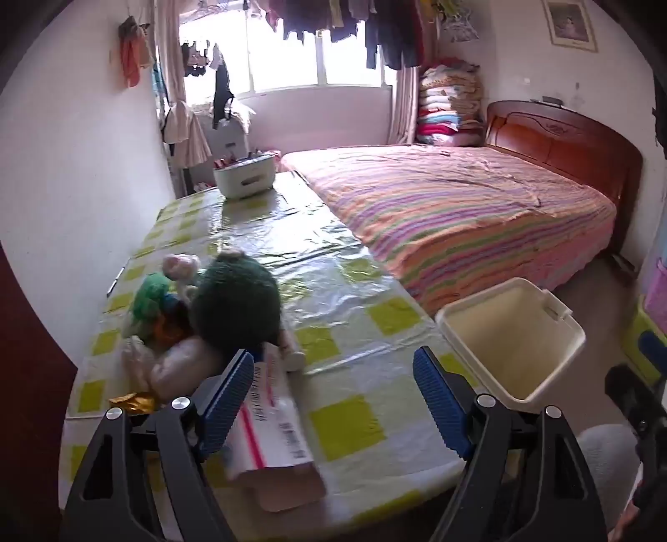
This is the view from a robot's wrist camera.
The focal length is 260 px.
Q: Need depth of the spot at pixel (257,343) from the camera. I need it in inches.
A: About 9.1 inches.
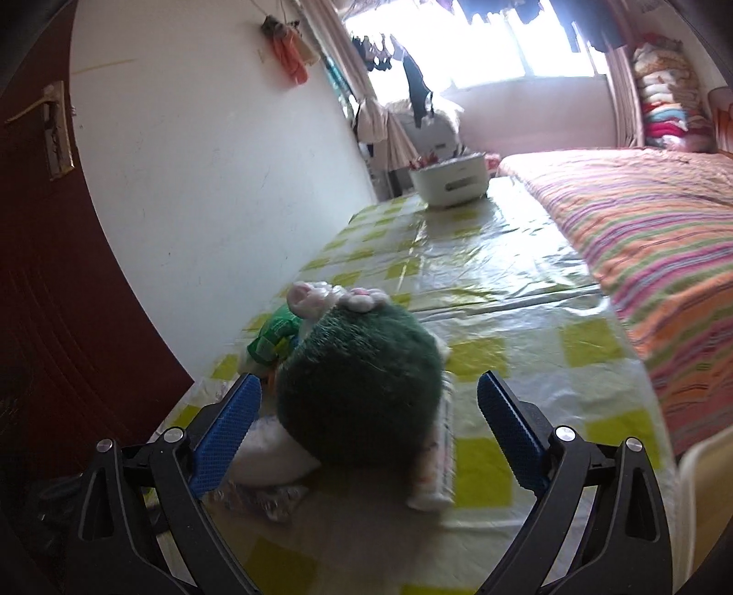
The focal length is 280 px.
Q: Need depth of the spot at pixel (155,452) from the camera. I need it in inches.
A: About 2.0 inches.
